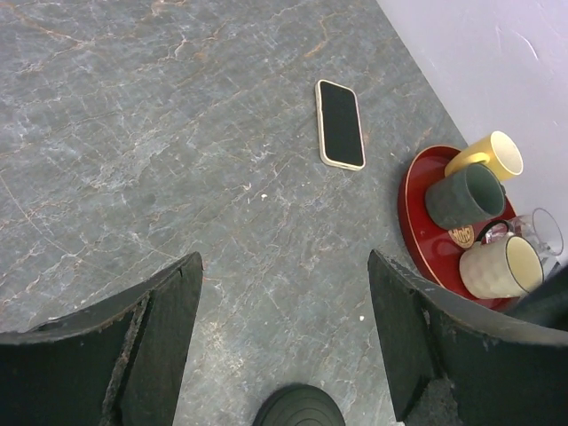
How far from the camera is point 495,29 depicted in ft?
2.114

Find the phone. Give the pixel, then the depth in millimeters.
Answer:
(341,123), 543 millimeters

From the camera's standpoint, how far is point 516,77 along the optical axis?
2.128ft

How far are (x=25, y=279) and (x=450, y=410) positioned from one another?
350mm

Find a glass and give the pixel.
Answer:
[537, 230]

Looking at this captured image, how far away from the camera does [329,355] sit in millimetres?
414

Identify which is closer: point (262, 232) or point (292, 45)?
point (262, 232)

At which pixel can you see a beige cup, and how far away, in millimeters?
(497, 266), 505 millimeters

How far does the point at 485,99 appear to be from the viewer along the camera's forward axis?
0.701 metres

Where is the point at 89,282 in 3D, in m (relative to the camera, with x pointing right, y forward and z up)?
(-0.188, 0.324, -0.064)

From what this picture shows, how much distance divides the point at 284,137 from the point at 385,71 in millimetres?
308

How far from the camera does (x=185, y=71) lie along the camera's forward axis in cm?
45.3

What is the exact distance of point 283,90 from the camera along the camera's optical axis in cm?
52.4

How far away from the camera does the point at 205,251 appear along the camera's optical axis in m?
0.386

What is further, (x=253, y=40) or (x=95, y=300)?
(x=253, y=40)

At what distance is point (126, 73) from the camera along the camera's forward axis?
412 mm

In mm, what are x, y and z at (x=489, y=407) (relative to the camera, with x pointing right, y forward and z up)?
(37, 63, -36)

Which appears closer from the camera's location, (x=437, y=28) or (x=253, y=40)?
(x=253, y=40)

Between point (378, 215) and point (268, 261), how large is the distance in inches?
8.01

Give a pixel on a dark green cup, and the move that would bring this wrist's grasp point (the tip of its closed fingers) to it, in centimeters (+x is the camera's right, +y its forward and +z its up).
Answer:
(466,195), offset (26.2, 35.9, 4.6)

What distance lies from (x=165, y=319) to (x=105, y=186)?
0.304 meters
